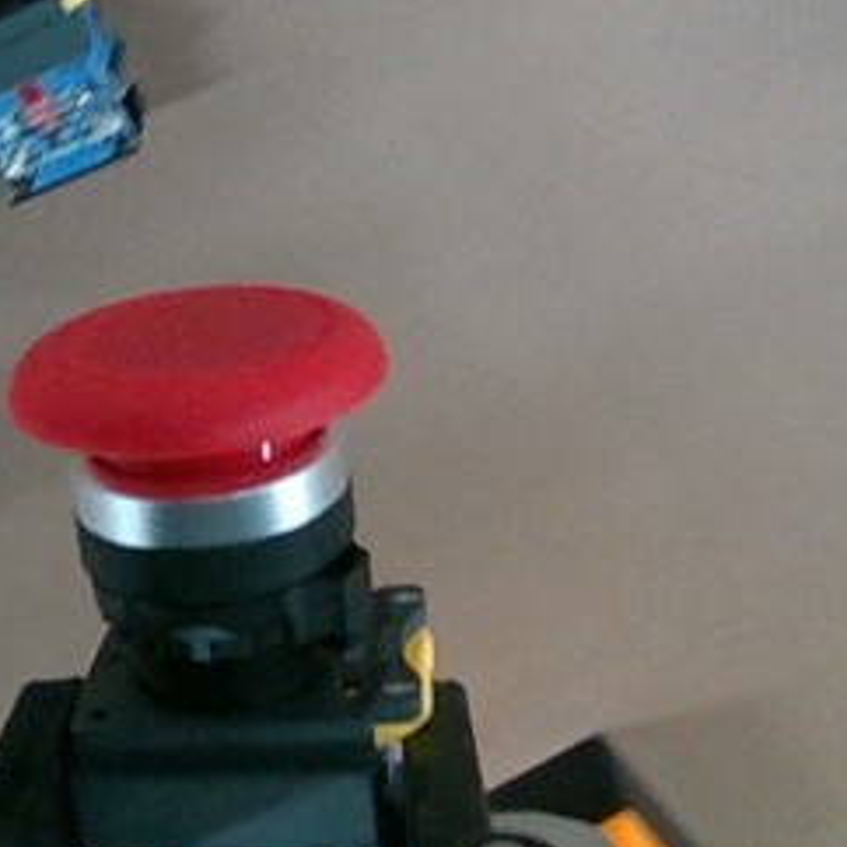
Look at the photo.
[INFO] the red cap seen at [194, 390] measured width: 3.9cm
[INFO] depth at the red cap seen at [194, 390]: 14.0cm
